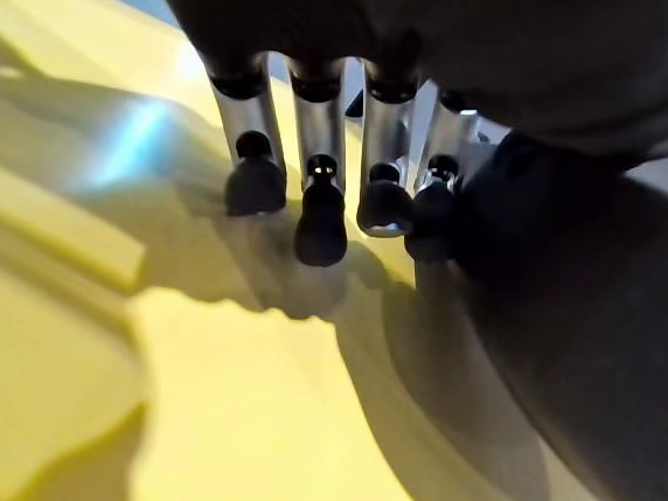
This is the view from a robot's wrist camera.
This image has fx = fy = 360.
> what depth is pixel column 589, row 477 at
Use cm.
6.6 centimetres
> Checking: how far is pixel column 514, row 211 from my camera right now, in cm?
9.0 centimetres
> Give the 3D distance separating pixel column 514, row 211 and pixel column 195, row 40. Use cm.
7.9 centimetres
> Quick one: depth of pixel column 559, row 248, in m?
0.077 metres
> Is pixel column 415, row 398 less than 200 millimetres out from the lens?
Yep
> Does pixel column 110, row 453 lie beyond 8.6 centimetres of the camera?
Nope
